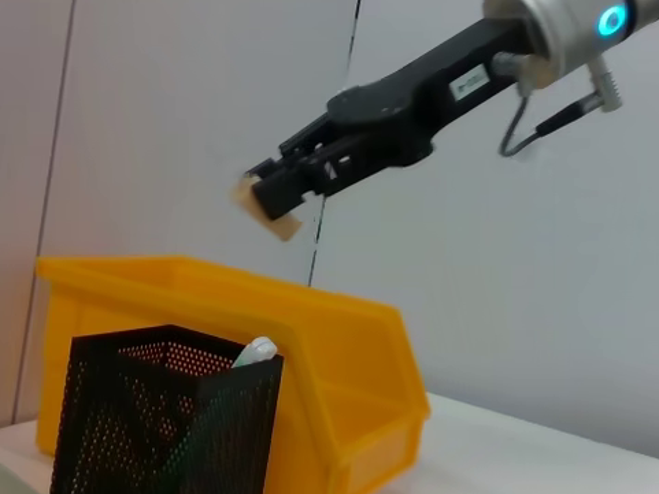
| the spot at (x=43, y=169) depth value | 55 cm |
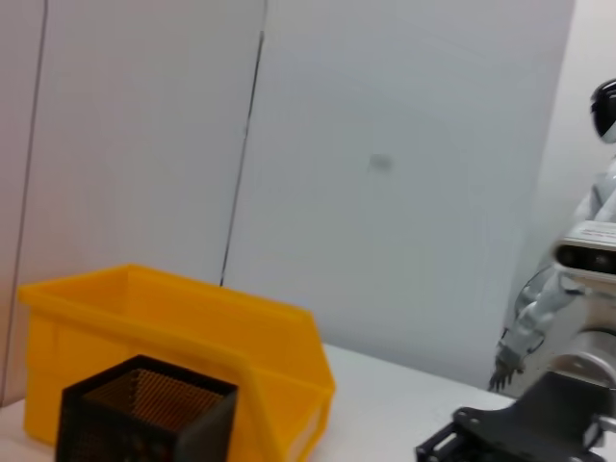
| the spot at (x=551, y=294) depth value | 180 cm |
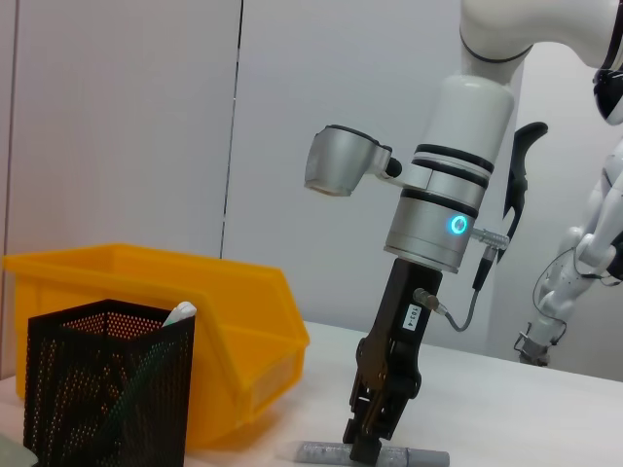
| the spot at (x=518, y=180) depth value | 207 cm |
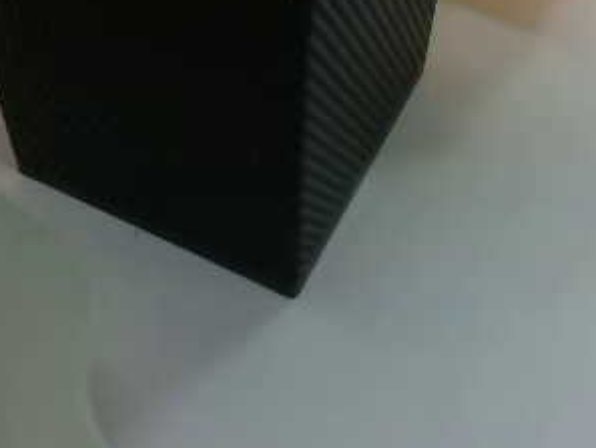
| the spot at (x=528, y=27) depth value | 31 cm |
